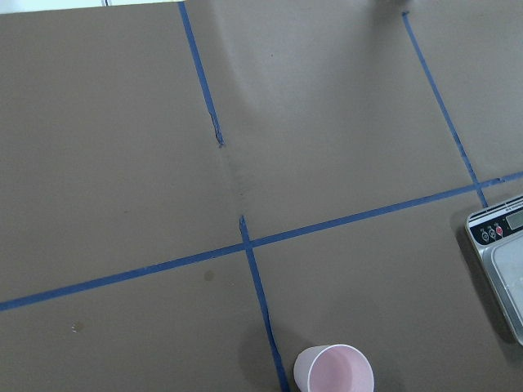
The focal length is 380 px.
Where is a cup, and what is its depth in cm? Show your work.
Pixel: (335, 367)
Opposite edges: (294, 367), (371, 367)
Size in pixels = 371 - 294 = 77 px
Actual size ~ 8.6 cm
Depth = focal length * actual size / size in pixels = 380 * 8.6 / 77 = 42.4 cm
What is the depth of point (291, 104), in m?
0.536
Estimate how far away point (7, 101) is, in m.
0.452
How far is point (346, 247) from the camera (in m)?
0.503
